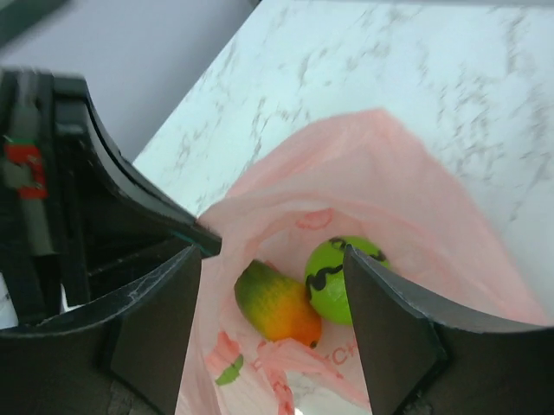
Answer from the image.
Input: What is the true 3D distance from the surface at <370, 307> to the surface at <99, 161>?
Output: 0.11 m
Input: How far apart are the surface at <444, 152> and the surface at <128, 134> in real space, point to point?
Output: 0.58 m
Input: For this image, determine the depth of the surface at <128, 134>.
Output: 0.69 m
